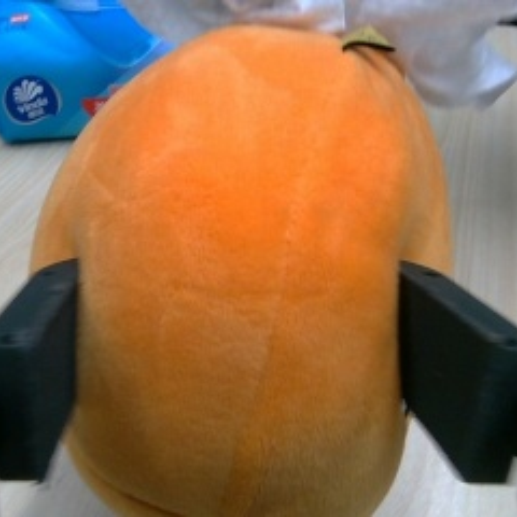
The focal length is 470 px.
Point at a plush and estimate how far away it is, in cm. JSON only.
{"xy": [242, 216], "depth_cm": 7.6}
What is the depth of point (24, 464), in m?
0.069
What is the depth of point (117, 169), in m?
0.085
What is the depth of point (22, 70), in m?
0.272
